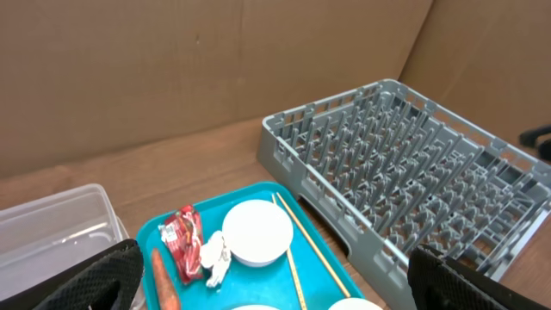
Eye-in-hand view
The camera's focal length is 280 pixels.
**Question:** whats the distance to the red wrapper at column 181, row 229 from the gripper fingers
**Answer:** around 0.450m

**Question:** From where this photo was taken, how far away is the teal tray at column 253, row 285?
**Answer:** around 0.455m

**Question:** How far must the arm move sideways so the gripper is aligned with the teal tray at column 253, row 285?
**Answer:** left: 0.037m

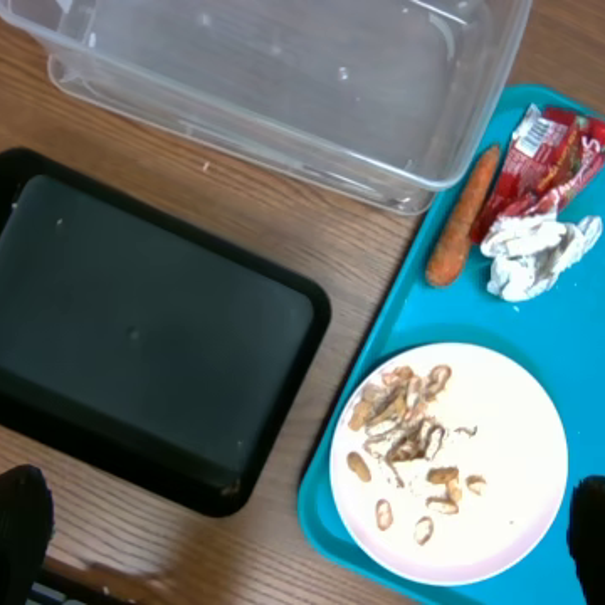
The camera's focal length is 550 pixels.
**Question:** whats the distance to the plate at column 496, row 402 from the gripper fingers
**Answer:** around 0.370m

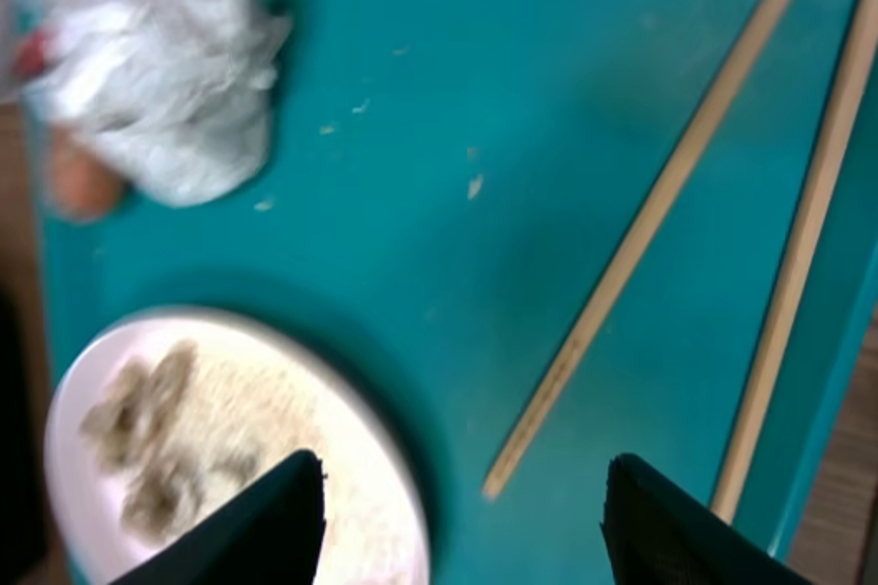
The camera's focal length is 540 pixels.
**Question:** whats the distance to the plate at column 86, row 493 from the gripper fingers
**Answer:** around 0.253m

